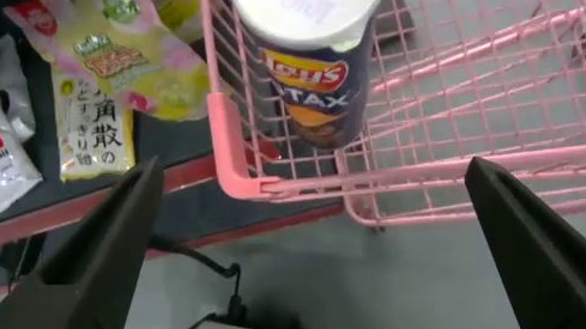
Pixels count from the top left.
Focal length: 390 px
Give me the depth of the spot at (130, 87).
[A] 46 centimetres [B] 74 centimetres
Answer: A
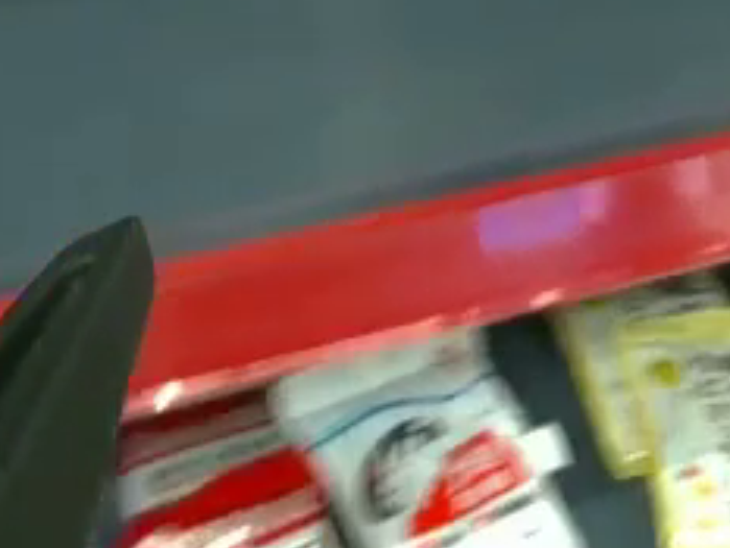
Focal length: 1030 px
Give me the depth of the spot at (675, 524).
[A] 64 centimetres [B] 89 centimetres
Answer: A
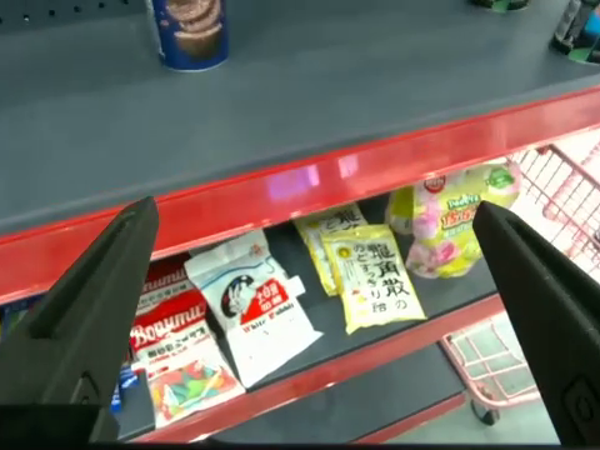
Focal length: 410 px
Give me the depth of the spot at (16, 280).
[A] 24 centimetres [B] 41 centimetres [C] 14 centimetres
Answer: A
